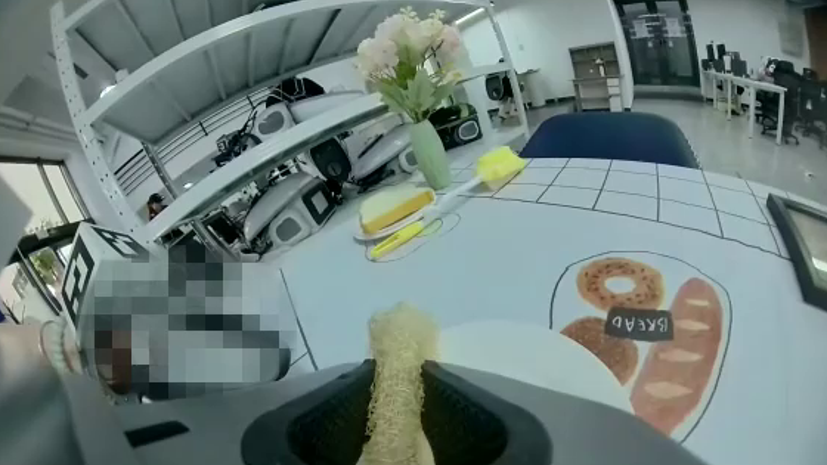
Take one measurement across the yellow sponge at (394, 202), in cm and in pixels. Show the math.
Actual size ≈ 10.8 cm
Edges: (361, 220), (425, 187)
Apparent size = √((425 − 361)² + (220 − 187)²) = 72 px
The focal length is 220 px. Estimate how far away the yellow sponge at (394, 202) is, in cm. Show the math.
Depth = focal length × actual size / apparent size = 220 × 10.8 / 72 = 33.0 cm
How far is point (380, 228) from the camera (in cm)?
31.7
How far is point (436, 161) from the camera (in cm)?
37.8
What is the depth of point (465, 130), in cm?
122.5
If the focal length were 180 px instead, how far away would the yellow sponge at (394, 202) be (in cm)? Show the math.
Depth = focal length × actual size / apparent size = 180 × 10.8 / 72 = 27.0 cm
